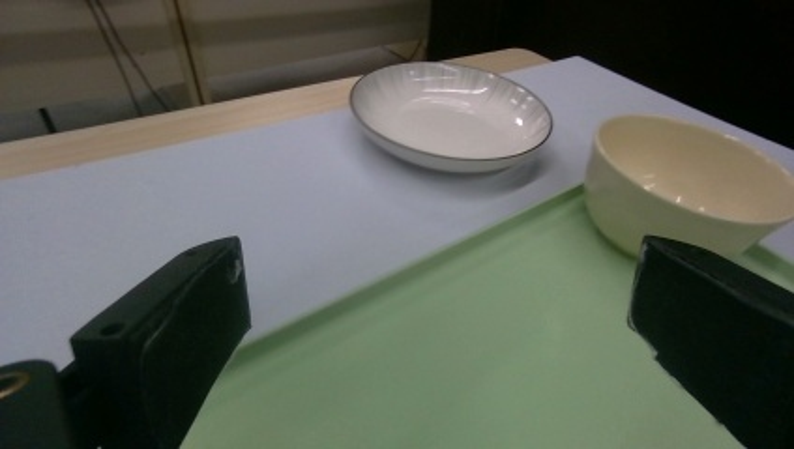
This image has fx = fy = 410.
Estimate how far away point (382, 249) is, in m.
0.263
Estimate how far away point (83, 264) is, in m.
0.234
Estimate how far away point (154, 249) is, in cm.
24.7
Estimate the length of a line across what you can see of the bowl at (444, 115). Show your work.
True size ~ 17.2 cm
Edges: (351, 101), (549, 134)
Size in pixels = sqrt((549 - 351)**2 + (134 - 101)**2) = 201 px
